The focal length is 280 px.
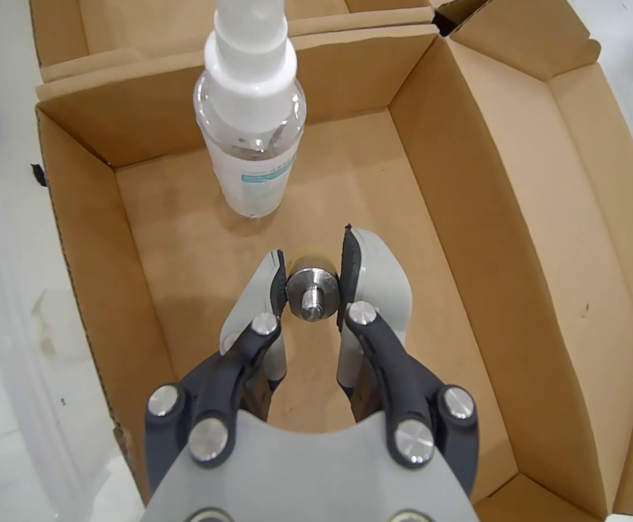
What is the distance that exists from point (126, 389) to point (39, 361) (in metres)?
0.095

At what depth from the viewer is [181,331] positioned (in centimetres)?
16.6

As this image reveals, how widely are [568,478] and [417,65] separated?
11.47 inches

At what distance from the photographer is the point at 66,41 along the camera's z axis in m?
0.139

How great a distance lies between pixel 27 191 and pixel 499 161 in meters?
0.284

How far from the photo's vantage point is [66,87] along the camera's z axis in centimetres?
10.8

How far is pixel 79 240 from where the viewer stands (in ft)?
0.371

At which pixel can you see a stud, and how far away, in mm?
[311, 297], 110 mm

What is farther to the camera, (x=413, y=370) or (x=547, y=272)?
(x=547, y=272)

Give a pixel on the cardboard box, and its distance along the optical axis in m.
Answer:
[482,201], 0.164 m

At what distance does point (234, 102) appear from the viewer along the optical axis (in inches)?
3.06

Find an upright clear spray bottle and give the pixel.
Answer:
(251, 103)

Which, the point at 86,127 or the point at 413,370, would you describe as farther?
the point at 86,127

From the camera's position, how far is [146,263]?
166 mm

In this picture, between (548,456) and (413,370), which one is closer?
(413,370)

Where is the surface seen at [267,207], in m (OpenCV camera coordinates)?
(-0.030, -0.031, 0.160)

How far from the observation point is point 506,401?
195mm

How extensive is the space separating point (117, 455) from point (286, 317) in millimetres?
127

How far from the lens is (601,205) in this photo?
246mm

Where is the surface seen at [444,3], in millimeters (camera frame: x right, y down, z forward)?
(80, -161, 153)
